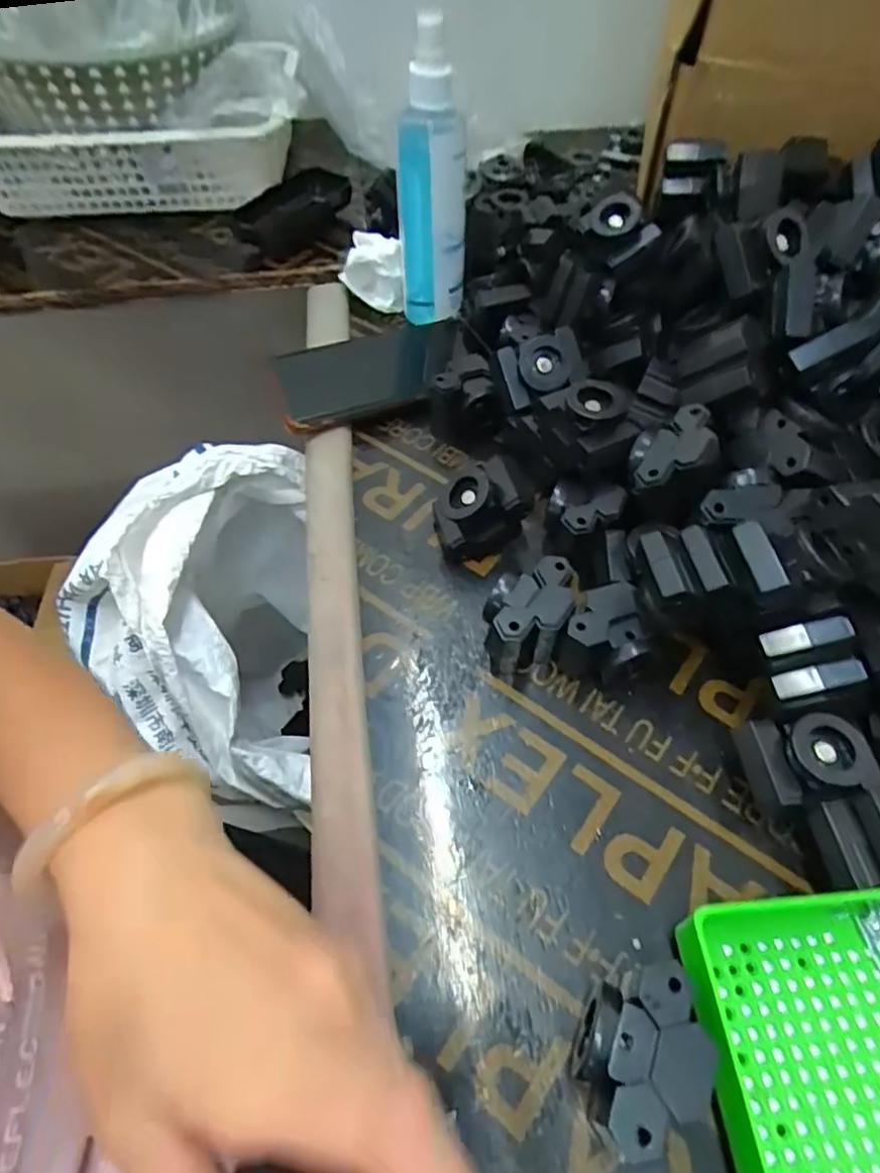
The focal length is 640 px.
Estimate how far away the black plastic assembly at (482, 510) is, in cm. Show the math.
Endpoints: (481, 461), (481, 560)
Real size ≈ 5.7 cm
Apparent size = 560 − 461 = 99 px
Distance = focal length × real size ÷ apparent size = 640 × 5.7 ÷ 99 = 36.8 cm
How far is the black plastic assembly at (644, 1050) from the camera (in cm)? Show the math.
Endpoints: (598, 986), (665, 1149)
Real size ≈ 6.3 cm
Apparent size = √((665 − 598)² + (1149 − 986)²) = 176 px
Distance = focal length × real size ÷ apparent size = 640 × 6.3 ÷ 176 = 22.9 cm
